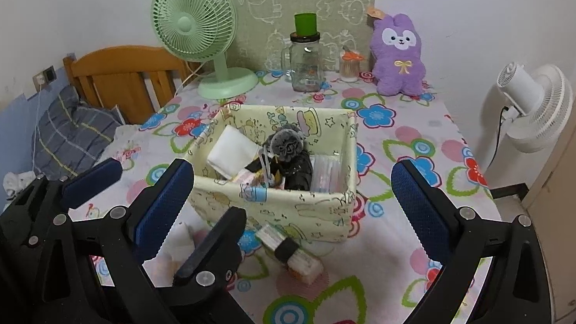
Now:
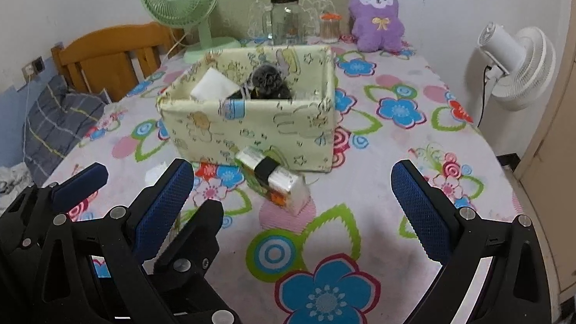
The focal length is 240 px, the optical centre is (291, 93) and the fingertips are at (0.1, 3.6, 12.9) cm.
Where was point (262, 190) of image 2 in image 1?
[279, 263]
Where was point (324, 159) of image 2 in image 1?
[340, 235]
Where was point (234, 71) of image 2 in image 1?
[252, 128]
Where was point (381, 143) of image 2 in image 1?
[396, 212]
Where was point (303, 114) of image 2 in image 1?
[325, 205]
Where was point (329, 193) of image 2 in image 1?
[343, 264]
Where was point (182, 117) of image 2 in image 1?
[201, 192]
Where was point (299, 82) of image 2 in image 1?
[319, 143]
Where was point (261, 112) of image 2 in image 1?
[283, 200]
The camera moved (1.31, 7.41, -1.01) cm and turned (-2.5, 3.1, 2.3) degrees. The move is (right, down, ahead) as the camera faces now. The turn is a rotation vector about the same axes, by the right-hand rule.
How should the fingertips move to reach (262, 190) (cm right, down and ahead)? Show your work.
In image 1: (279, 263)
Lens distortion: too large to triangulate
Depth by eye ≈ 22.7 cm
Right of the camera ≈ -3.0 cm
Down from the camera ≈ 9.9 cm
From the fingertips = (right, down, depth) - fingertips = (-3.0, 9.9, 22.7) - (0.1, 3.6, 12.9) = (-3.1, 6.3, 9.8) cm
Between the fingers? no
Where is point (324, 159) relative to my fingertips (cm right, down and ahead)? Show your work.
In image 1: (340, 235)
Lens distortion: too large to triangulate
Depth by eye ≈ 24.6 cm
Right of the camera ≈ 3.5 cm
Down from the camera ≈ 7.0 cm
From the fingertips = (right, down, depth) - fingertips = (3.5, 7.0, 24.6) - (0.1, 3.6, 12.9) = (3.4, 3.4, 11.7) cm
Between the fingers? no
